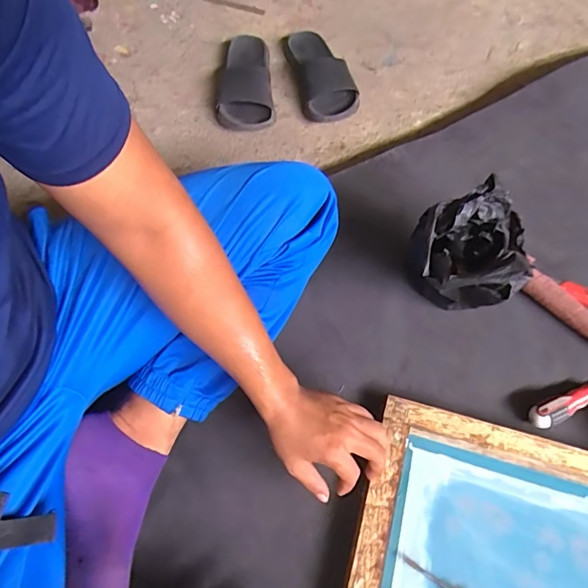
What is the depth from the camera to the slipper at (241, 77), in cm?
94.6
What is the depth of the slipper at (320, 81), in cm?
97.9
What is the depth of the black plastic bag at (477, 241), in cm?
64.9
